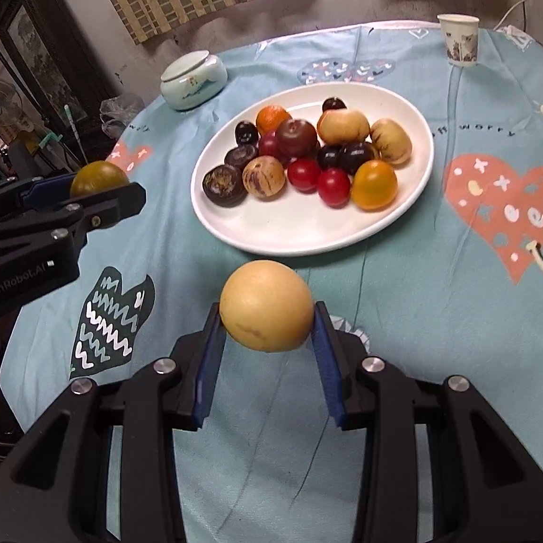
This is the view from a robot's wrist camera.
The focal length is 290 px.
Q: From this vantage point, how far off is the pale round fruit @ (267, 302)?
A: Around 10.0 cm
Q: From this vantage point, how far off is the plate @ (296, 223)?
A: Around 26.4 cm
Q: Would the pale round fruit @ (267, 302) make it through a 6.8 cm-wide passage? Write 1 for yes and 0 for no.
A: 1
